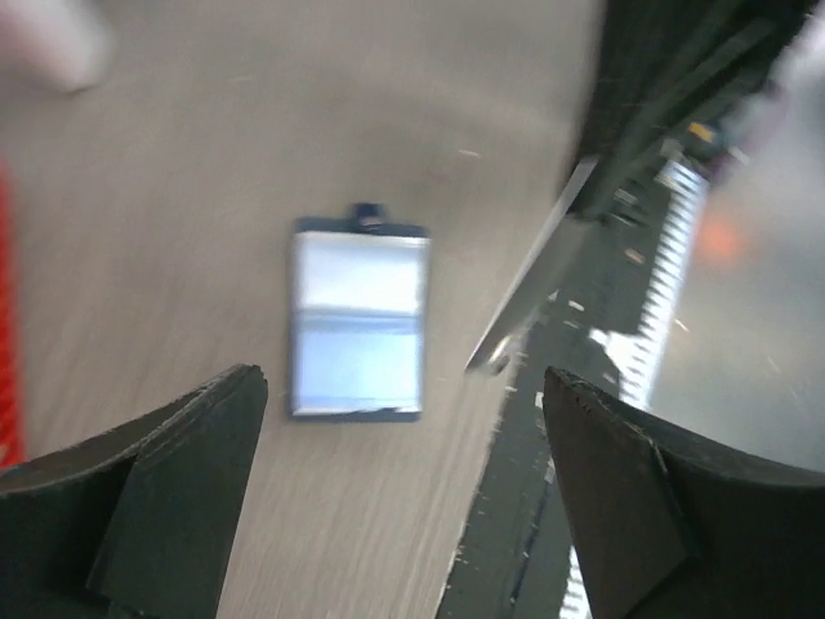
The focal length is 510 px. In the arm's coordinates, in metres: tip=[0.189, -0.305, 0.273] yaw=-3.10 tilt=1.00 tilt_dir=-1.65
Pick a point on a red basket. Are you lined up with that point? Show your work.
Red basket: pixel (9, 390)
Spot straight below the gripper: (346, 370)
Error right in the image ≈ -0.223 m
Error up in the image ≈ -0.012 m
Image right, in the arm's axes = (cos(yaw), sin(yaw)) = (cos(-3.10), sin(-3.10)) = (-0.999, -0.042)
Image up, in the arm's axes = (-sin(yaw), cos(yaw)) = (0.042, -0.999)
Move = error right × image right + error up × image up = -0.223 × (-0.999, -0.042) + (-0.012) × (0.042, -0.999) = (0.222, 0.021) m
New position = tip + move = (0.189, -0.305) + (0.222, 0.021) = (0.411, -0.284) m
Distance to move = √(0.222² + 0.021²) = 0.223 m
Lined up (within 0.02 m)? 0.223 ≥ 0.02, so no
